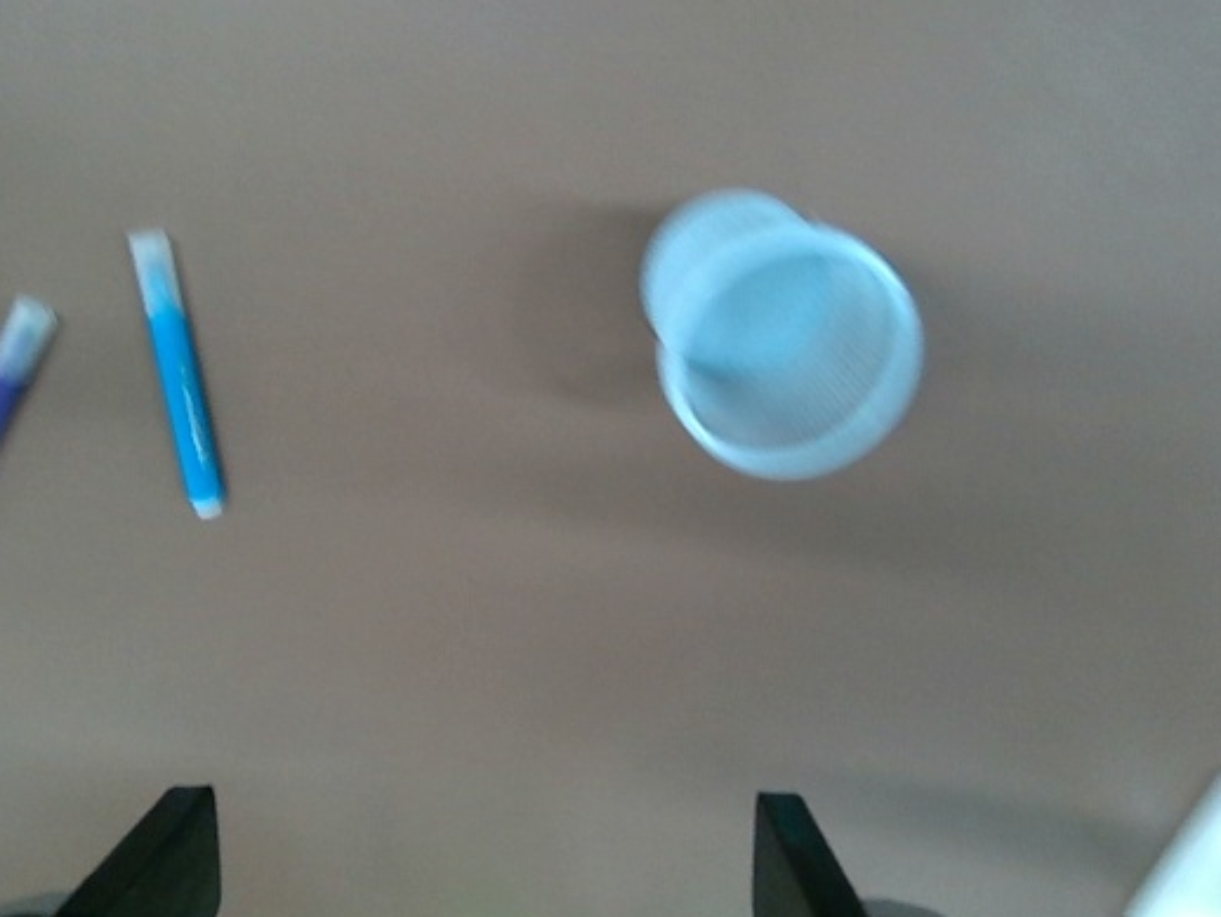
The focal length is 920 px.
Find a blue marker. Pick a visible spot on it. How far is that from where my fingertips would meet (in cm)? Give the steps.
Where the fingertips would meet: pixel (497, 814), depth ≈ 16.4 cm
Blue marker: pixel (152, 243), depth ≈ 38.8 cm
Ahead = object depth − fingertip depth = 38.8 − 16.4 = 22.4 cm
Right of the fingertips ≈ -16.3 cm
Down from the fingertips ≈ -16.2 cm
Total distance = √(ahead² + right² + down²) = √(22.4² + (-16.3)² + (-16.2)²) = 32.1 cm
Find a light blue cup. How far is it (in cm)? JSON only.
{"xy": [790, 335], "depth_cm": 41.1}
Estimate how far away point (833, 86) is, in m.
0.370
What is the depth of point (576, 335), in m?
0.414
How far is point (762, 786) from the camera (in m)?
0.540
